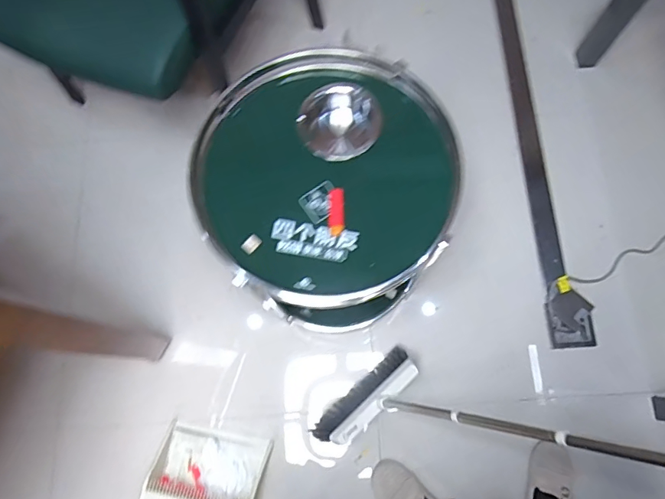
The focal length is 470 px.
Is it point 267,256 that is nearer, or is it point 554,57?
point 267,256

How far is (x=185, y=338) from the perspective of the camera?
5.922 feet

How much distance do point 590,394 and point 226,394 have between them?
128.8 cm

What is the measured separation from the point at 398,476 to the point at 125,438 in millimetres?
840

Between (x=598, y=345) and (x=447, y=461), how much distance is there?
52.1 cm

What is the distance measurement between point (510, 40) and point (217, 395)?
64.98 inches

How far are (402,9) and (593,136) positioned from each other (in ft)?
2.411

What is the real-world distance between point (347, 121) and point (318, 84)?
11.1 centimetres

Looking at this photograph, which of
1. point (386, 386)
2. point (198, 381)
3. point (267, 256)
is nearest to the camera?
point (267, 256)

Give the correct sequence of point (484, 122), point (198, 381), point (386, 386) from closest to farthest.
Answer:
point (386, 386)
point (484, 122)
point (198, 381)

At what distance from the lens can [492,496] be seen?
3.768 feet

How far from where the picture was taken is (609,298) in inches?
50.61

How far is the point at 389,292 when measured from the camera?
4.024 ft

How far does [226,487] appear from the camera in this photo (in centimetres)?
116.0

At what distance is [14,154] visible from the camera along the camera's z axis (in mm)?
1463

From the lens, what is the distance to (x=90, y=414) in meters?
1.345

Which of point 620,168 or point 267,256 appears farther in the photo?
point 620,168

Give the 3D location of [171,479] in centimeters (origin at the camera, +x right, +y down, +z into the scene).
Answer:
(-40.1, 57.5, 118.0)

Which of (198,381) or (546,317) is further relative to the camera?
(198,381)

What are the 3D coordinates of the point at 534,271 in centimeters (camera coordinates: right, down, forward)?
(58.3, 6.3, 132.3)

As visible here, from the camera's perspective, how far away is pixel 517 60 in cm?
153.5

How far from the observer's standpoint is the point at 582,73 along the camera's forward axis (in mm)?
1503

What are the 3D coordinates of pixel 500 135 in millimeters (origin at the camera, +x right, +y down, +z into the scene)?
(523, -356, 1435)
